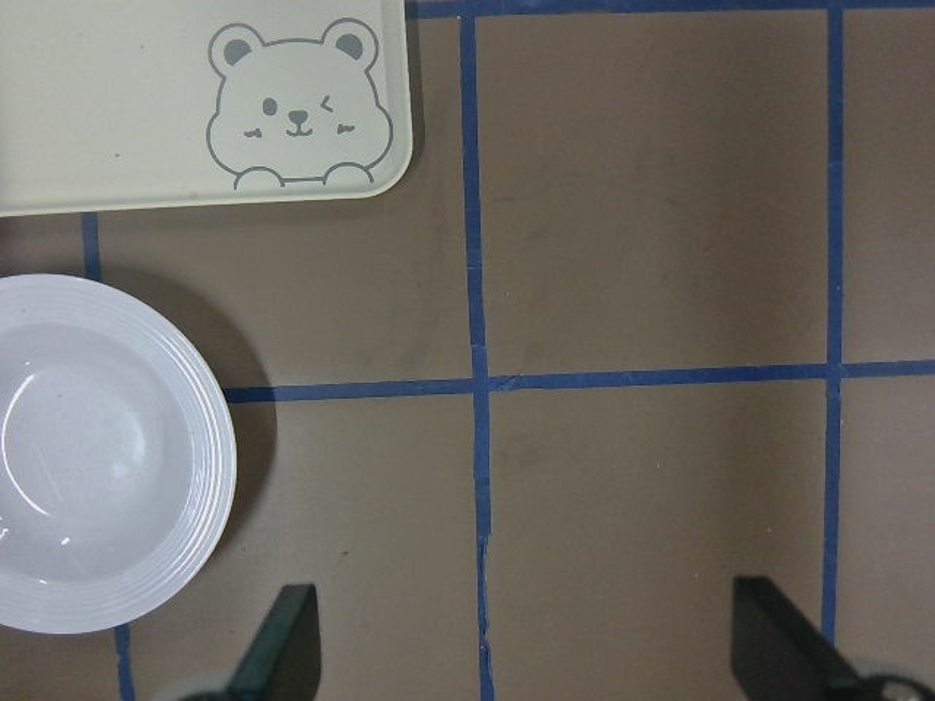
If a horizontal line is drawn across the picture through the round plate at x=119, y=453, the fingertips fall below it.
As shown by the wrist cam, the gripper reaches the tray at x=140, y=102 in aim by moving up.
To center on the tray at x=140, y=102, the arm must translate left.
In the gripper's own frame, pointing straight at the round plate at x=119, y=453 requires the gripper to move down.
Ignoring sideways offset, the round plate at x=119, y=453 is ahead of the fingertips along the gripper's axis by 28.2 cm.
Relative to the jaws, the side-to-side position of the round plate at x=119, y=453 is 24.4 cm left.
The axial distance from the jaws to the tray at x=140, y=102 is 28.6 cm.
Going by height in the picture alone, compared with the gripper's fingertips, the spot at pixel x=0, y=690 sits lower.
